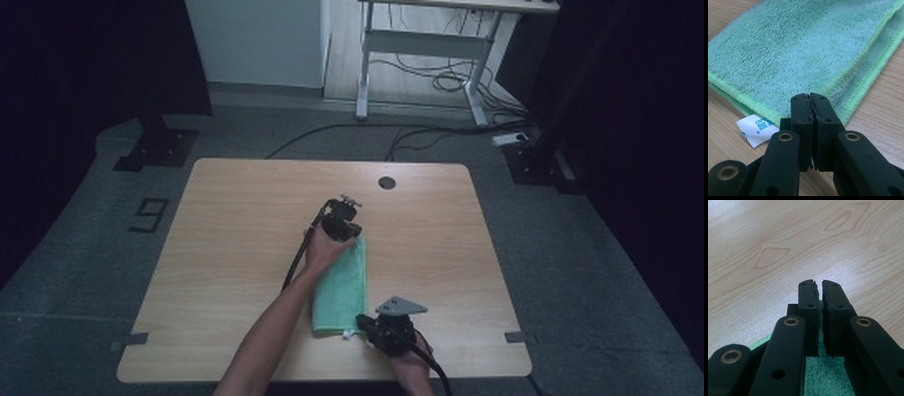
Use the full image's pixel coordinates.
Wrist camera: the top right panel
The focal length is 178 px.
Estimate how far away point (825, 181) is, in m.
0.091
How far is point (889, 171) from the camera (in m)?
0.052
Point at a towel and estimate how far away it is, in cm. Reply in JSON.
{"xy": [804, 49], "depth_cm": 14.2}
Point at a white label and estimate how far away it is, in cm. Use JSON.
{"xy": [756, 130], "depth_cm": 9.6}
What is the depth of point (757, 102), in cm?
11.0
